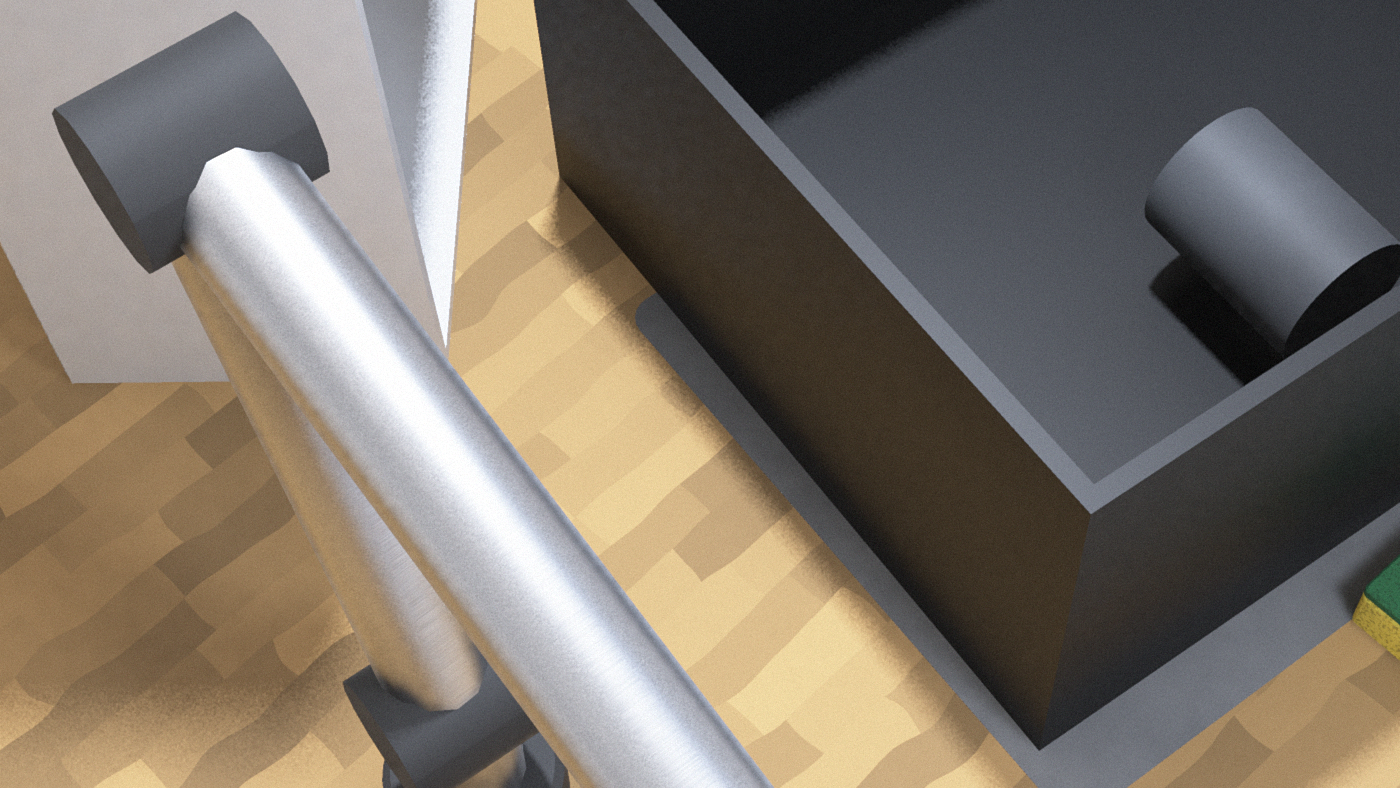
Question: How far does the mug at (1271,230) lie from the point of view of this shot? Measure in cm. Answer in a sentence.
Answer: From the viewpoint of this photo, the mug at (1271,230) is 106.6 centimeters away.

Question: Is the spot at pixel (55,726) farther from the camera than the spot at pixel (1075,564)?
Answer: yes

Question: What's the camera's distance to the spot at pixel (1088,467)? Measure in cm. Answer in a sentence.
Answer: The distance between the lens and the spot at pixel (1088,467) is 110.7 centimeters.

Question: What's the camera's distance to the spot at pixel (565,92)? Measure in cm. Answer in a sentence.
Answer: The camera is separated from the spot at pixel (565,92) by 113.1 centimeters.

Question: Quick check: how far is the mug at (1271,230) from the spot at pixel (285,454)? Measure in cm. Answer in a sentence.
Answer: distance from the mug at (1271,230) to the spot at pixel (285,454) is roughly 49.0 centimeters

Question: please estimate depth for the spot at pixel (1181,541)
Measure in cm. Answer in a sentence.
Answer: By my estimate, the spot at pixel (1181,541) is 93.6 centimeters from the camera.

